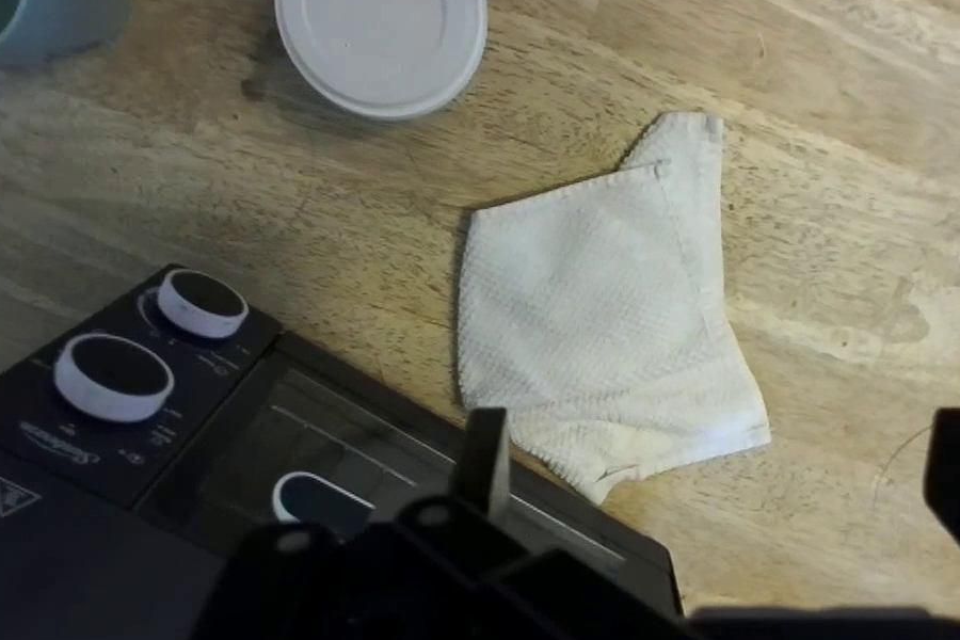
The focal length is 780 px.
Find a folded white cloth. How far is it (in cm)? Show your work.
Position in the image: (601, 294)
Endpoints: (580, 182), (625, 481)
Apparent size = √((625 − 580)² + (481 − 182)²) = 302 px
Real size ≈ 20.4 cm
Depth = focal length × real size / apparent size = 780 × 20.4 / 302 = 52.7 cm
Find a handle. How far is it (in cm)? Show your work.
Position in the image: (316, 498)
Endpoints: (272, 491), (370, 514)
Apparent size = √((370 − 272)² + (514 − 491)²) = 101 px
Real size ≈ 3.9 cm
Depth = focal length × real size / apparent size = 780 × 3.9 / 101 = 30.1 cm
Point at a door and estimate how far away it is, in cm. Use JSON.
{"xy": [342, 418], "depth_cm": 43.3}
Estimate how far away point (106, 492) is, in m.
0.297
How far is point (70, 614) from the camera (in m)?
0.297
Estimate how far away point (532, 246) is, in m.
0.473
